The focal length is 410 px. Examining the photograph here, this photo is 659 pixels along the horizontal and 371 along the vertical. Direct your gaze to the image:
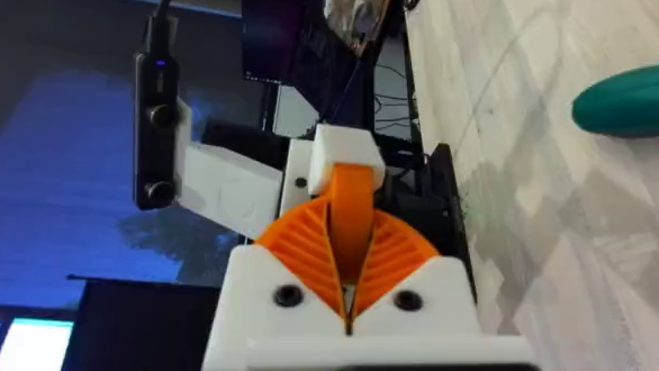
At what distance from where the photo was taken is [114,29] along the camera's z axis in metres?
2.90

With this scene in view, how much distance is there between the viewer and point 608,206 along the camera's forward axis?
0.814 ft

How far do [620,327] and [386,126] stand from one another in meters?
2.13

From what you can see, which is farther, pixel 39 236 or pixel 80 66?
pixel 80 66

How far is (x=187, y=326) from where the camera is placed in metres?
1.72

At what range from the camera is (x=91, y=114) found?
100.86 inches

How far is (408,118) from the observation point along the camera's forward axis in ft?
7.73

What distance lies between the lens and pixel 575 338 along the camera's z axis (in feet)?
0.86

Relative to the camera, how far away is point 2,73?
257.1 cm

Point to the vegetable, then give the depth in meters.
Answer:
[634,98], 0.204 meters

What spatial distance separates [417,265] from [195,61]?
9.904 feet

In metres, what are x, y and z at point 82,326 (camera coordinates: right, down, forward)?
(-0.980, 0.562, 1.651)

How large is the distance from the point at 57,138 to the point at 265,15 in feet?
5.15

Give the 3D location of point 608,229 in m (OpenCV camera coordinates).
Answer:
(0.169, 0.027, 0.246)

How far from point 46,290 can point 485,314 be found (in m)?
2.34

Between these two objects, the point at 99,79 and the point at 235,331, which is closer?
the point at 235,331

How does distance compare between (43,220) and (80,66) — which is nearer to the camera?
(43,220)

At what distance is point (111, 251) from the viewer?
2.21 m
